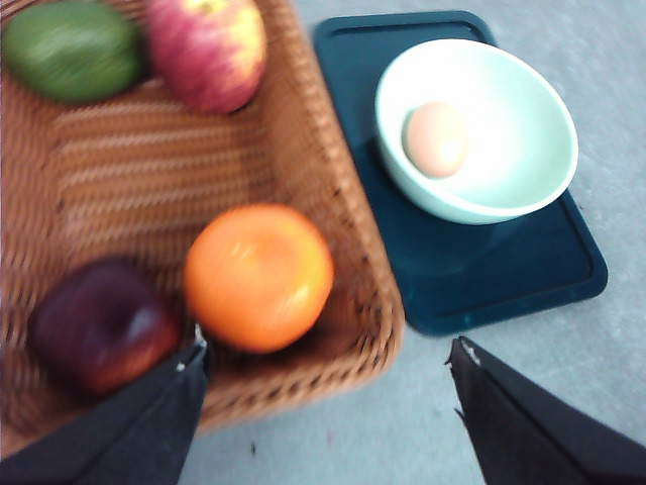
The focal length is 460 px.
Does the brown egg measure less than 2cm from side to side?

nope

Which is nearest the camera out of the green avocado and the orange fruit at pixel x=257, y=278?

The orange fruit is nearer.

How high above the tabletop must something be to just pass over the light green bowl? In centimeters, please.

It reaches 5.8cm.

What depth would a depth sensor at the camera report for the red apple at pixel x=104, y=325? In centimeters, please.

That's 20.0cm.

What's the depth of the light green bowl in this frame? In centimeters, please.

It's about 34.5cm away.

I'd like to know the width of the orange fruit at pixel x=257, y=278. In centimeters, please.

roughly 7.3cm

